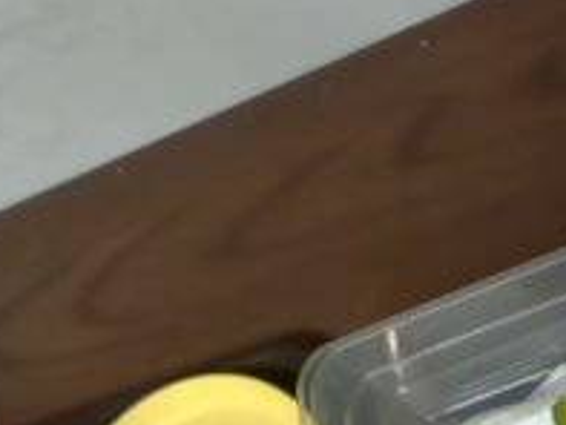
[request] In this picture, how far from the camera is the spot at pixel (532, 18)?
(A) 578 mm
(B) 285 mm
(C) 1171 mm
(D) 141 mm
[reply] A
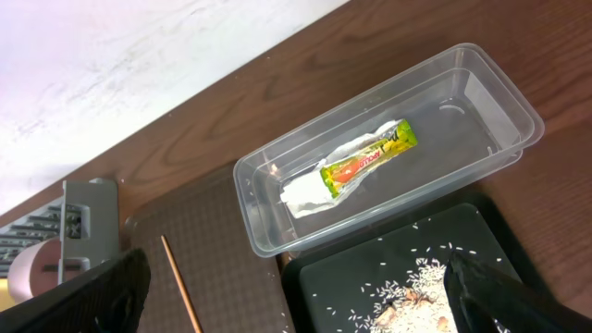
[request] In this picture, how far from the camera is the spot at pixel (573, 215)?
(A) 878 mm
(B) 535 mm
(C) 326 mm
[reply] C
